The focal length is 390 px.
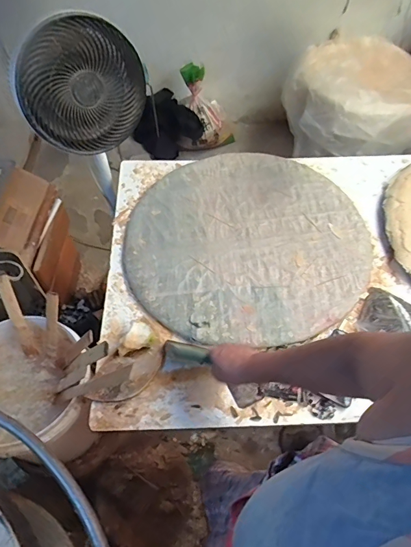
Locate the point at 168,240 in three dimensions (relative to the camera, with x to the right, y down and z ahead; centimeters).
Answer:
(-9.5, -8.6, 100.3)

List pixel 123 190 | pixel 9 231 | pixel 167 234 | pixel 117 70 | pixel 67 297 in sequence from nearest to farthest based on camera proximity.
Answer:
1. pixel 117 70
2. pixel 167 234
3. pixel 123 190
4. pixel 9 231
5. pixel 67 297

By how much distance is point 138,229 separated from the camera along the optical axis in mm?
1041

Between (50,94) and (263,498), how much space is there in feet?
2.79

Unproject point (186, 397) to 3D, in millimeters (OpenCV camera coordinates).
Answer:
(-39, 253, 795)

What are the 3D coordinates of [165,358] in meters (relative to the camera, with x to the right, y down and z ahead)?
(-0.085, 0.184, 0.843)

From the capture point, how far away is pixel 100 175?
3.878 feet

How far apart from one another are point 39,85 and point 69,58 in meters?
0.09

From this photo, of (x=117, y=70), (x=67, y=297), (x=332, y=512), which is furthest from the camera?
(x=67, y=297)

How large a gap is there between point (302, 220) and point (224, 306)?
0.34 metres

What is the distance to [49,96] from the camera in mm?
833

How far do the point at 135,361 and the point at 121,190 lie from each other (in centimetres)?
53.5

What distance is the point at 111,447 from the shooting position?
1.05m

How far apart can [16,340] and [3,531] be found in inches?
18.28

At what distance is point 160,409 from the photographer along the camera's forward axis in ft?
2.56

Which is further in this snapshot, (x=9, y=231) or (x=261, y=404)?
(x=9, y=231)

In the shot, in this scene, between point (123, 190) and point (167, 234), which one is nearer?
point (167, 234)

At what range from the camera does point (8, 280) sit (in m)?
0.86

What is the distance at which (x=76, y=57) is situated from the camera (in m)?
0.82

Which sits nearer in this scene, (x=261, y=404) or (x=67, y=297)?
(x=261, y=404)

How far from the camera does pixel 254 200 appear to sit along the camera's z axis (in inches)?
42.71

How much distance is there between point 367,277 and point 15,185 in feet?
3.75

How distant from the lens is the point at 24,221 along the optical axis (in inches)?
51.13
